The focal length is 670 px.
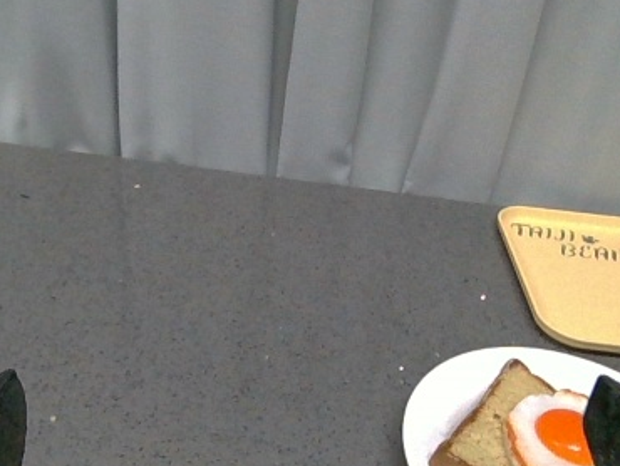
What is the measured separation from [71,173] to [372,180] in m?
0.34

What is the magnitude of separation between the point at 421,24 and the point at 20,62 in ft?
1.41

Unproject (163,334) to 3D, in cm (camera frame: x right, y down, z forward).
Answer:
(-11.3, 7.8, 50.5)

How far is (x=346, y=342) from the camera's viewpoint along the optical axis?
0.52 metres

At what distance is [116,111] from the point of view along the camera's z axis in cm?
75.3

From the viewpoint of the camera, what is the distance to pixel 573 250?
2.258 feet

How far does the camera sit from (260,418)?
0.44 meters

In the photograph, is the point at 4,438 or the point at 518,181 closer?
the point at 4,438

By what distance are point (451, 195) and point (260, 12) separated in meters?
0.28

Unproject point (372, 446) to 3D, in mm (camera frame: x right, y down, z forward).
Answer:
(40, 138, 431)

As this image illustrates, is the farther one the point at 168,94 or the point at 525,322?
the point at 168,94

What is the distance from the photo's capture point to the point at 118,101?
747 mm

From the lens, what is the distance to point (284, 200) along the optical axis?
72.9cm

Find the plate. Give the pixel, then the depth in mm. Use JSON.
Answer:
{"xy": [441, 404], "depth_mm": 442}

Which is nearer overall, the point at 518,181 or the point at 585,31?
the point at 585,31

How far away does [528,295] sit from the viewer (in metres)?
0.60

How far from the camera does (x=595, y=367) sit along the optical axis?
19.91 inches

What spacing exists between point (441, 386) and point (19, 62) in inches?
22.55
